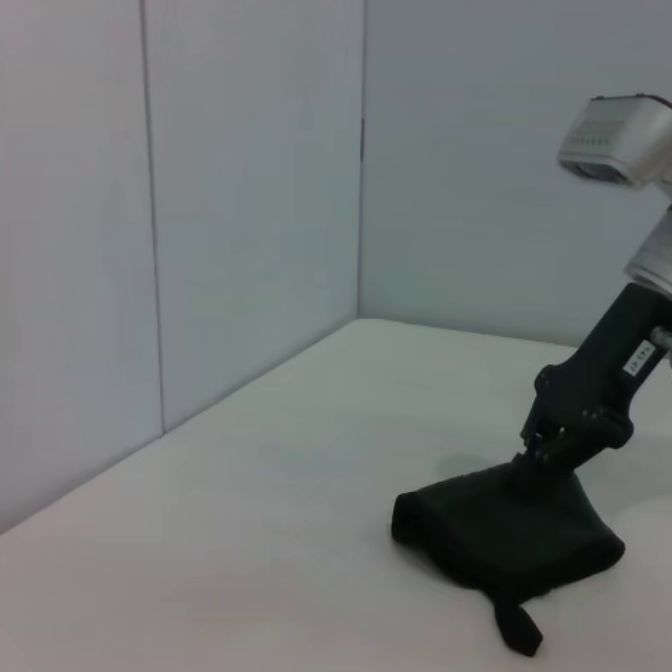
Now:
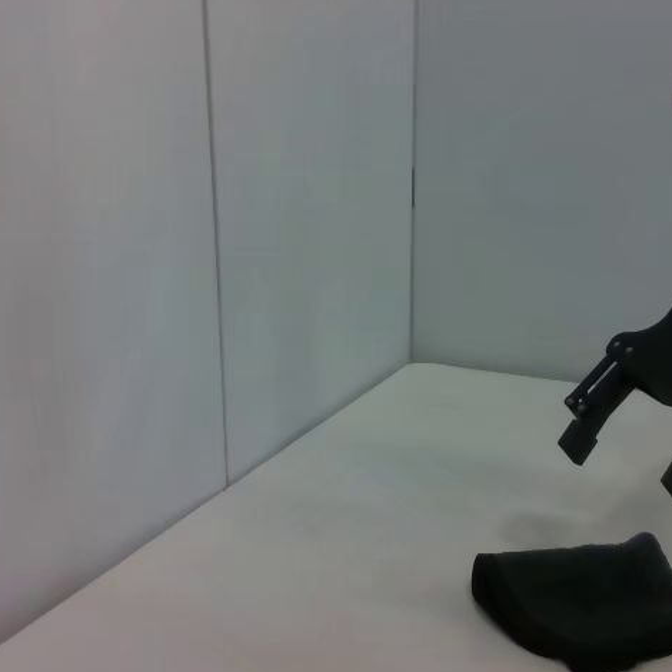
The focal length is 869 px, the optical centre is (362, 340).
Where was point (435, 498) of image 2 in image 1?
[370, 443]
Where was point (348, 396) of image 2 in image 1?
[290, 350]
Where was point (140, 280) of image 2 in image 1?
[65, 219]
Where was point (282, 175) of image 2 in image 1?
[217, 120]
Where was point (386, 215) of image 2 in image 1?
[329, 168]
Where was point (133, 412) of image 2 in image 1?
[60, 354]
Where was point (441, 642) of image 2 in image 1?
[365, 574]
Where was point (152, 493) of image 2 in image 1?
[81, 437]
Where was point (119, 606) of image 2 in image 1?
[44, 546]
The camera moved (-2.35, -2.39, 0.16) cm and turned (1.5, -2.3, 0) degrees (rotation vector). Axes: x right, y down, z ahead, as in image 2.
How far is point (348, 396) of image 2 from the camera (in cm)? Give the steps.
Same point in image 1: (290, 350)
Lens distortion: small
Corrected for the turn = (290, 350) rotated by (-1.5, 2.3, 0) degrees = (325, 373)
Disparity in x = 325 - 348 = -23 px
Pixels from centre = 325 - 362 = -37 px
Depth = (focal length * move right - pixels from centre * move ahead) / disparity = (869 * (-2.35) - (-37) * 0.16) / (-23) = (-2042.15 - (-5.92)) / (-23) = -2036.23 / (-23) = 88.5 cm
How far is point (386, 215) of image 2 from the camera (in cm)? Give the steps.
Same point in image 1: (329, 168)
Lens distortion: small
Corrected for the turn = (329, 168) rotated by (-1.5, 2.3, 0) degrees = (364, 192)
Disparity in y = 192 - 215 = -23 px
Pixels from centre = 192 - 340 = -148 px
Depth = (focal length * move down - pixels from centre * move ahead) / disparity = (869 * (-2.39) - (-148) * 0.16) / (-23) = (-2076.91 - (-23.68)) / (-23) = -2053.23 / (-23) = 89.3 cm
